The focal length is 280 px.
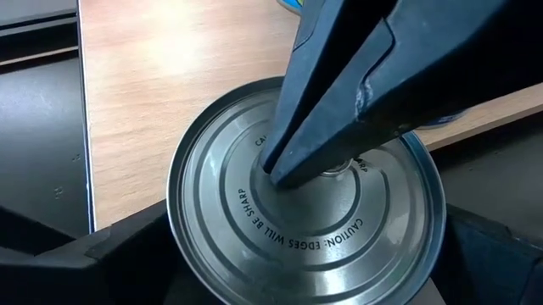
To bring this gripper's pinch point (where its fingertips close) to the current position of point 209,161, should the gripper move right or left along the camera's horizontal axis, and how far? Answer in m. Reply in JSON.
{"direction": "left", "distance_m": 0.031}

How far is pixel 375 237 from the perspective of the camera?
79 mm

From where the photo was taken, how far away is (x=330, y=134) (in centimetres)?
6.5

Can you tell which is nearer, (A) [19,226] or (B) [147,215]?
(B) [147,215]

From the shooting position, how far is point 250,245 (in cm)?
7.8

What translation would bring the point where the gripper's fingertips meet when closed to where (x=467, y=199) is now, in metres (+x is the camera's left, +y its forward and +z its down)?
(-0.108, 0.056, 0.008)

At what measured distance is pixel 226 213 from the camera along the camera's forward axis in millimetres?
81

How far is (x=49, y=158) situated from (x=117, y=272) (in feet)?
0.464

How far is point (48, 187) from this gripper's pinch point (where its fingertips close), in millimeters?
143

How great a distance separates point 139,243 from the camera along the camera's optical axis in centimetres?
7.1

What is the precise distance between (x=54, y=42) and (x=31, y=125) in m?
0.077

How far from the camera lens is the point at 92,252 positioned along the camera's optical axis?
60 mm

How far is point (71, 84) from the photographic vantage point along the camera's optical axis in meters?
0.189

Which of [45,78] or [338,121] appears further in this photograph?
[45,78]

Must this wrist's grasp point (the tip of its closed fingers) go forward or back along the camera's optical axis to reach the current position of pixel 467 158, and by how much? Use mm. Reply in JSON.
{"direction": "forward", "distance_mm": 71}

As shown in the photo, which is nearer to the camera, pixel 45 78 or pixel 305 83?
pixel 305 83

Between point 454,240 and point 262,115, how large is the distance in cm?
7.1

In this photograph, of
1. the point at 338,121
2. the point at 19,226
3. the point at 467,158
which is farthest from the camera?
the point at 467,158

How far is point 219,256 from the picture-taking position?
0.076 meters

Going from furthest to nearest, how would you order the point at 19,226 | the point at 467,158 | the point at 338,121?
the point at 467,158
the point at 19,226
the point at 338,121

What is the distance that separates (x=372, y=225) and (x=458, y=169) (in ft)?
0.432

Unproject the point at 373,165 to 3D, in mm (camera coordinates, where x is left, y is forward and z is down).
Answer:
(-32, 88, 3)

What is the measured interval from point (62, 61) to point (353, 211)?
230 millimetres

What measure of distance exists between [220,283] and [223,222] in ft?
0.054

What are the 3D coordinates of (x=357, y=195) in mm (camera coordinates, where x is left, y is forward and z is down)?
(-26, 84, 12)

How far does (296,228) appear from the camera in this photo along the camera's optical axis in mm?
80

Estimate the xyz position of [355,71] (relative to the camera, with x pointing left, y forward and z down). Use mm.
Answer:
(-18, 61, -19)
